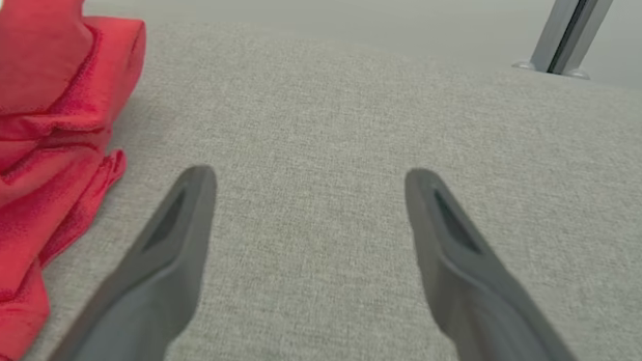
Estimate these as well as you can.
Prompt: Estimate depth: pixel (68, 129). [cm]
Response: around 20.1 cm

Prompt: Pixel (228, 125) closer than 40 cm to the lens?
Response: yep

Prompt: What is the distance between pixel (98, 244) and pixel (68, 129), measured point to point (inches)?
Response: around 1.9 in

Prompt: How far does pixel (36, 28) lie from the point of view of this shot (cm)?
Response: around 18.0 cm

